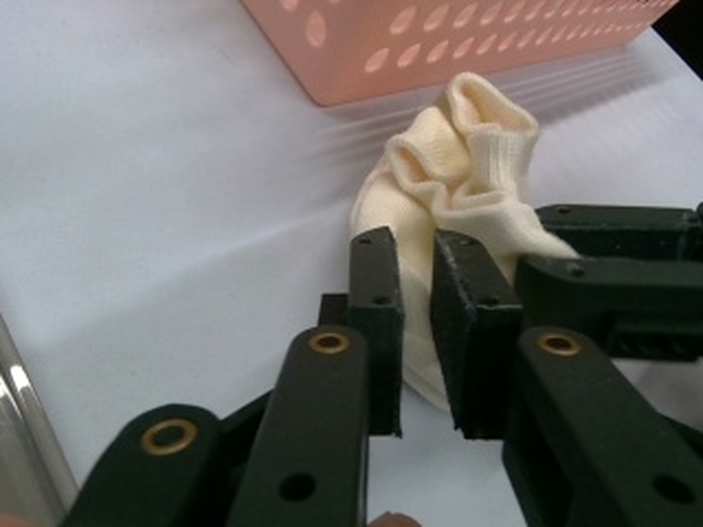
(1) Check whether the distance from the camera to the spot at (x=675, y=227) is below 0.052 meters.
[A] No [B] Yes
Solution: A
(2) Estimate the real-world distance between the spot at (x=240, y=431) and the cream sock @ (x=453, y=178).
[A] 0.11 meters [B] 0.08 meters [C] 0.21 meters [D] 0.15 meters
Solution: B
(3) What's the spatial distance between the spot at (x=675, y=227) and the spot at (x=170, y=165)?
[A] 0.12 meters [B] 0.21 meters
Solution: A
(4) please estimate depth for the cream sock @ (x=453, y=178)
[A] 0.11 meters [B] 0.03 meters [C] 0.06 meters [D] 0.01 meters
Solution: A
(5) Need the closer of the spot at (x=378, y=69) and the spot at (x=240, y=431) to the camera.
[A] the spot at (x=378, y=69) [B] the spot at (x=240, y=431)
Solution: B
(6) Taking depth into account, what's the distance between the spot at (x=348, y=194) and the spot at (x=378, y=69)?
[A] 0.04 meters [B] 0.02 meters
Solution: A
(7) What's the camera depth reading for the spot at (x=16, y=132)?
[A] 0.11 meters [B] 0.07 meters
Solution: A
